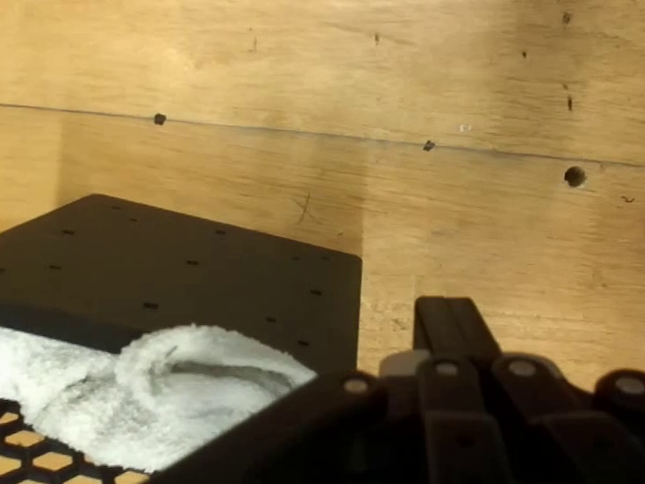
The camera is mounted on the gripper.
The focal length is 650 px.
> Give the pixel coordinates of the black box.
<148, 271>
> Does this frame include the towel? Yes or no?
yes
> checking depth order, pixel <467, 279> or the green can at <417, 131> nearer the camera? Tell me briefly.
This photo doesn't show any green can.
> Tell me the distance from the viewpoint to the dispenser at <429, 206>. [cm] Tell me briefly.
I'd need a view that shows the dispenser, and this one doesn't.
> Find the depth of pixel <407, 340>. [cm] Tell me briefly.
It's about 33.0 centimeters away.
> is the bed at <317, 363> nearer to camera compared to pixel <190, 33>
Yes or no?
I can't answer that: there isn't a bed in the photo.
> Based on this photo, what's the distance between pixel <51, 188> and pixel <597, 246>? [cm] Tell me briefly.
26.6 centimeters
